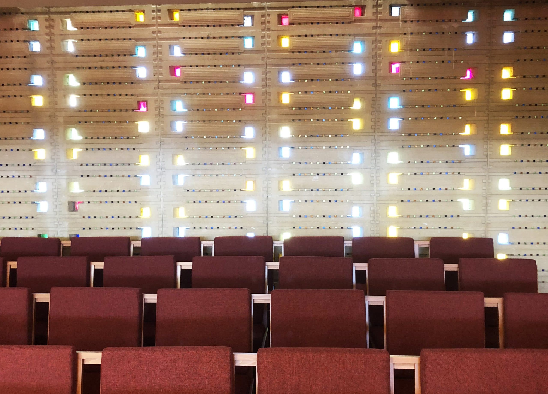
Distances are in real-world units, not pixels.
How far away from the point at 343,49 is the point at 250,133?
1.48m

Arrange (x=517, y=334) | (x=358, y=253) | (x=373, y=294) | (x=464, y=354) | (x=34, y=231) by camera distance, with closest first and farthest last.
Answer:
1. (x=464, y=354)
2. (x=517, y=334)
3. (x=373, y=294)
4. (x=358, y=253)
5. (x=34, y=231)

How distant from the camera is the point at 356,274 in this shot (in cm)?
386

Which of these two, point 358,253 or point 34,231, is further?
point 34,231

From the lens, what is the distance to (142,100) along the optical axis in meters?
4.45

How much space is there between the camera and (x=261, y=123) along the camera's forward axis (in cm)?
441

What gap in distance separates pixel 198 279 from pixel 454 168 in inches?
128

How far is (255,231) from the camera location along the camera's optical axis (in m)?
4.55

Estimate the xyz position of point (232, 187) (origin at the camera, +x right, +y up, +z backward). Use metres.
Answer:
(-0.52, 0.11, -4.50)

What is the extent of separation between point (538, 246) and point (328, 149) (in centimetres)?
279

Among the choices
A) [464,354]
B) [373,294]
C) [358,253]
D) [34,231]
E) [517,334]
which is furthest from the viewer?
[34,231]

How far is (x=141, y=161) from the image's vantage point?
452 cm

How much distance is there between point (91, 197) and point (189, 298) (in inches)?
115

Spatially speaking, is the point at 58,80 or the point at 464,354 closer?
the point at 464,354

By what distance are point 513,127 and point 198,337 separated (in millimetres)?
4186

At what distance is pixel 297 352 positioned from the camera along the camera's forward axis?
5.56 ft

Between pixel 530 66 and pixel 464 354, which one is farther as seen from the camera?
pixel 530 66

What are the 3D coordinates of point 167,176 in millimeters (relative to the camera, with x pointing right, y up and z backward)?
(-1339, 253, -4523)

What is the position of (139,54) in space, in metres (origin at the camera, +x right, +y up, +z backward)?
(-1.65, 1.74, -4.41)

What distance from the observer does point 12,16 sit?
4.44m

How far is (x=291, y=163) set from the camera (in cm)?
444

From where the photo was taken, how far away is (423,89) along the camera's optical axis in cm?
429

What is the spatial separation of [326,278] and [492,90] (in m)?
3.08
